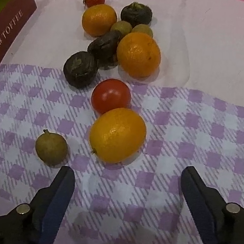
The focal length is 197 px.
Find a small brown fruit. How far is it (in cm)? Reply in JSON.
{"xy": [51, 147], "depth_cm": 13.3}
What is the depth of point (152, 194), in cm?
13.5
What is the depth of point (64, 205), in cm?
9.8
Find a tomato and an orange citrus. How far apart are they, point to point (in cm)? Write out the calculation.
Tomato: pixel (111, 96), depth ≈ 14.7 cm
Orange citrus: pixel (117, 134), depth ≈ 12.9 cm
Difference in the image plane ≈ 2.8 cm
Depth difference = 14.7 - 12.9 = 1.8 cm
Total distance = √(difference in the image plane² + depth difference²) = √(2.8² + 1.8²) = 3.3 cm
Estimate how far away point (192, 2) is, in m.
0.25
